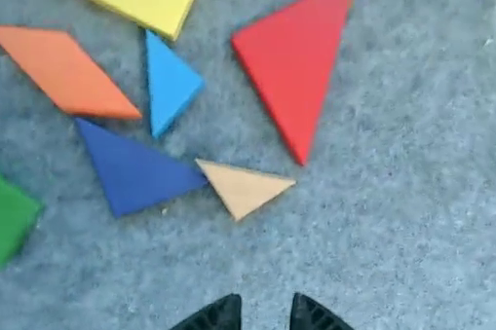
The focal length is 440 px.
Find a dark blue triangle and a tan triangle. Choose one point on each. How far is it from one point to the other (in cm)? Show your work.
Dark blue triangle: pixel (131, 169), depth ≈ 20.0 cm
Tan triangle: pixel (242, 187), depth ≈ 20.1 cm
Offset across the image ≈ 5.1 cm
Depth offset = 20.1 − 20.0 = 0.1 cm
Distance = √(offset across the image² + depth offset²) = √(5.1² + 0.1²) = 5.1 cm
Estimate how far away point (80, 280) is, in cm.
20.8
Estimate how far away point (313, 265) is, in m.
0.22
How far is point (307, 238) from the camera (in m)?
0.22
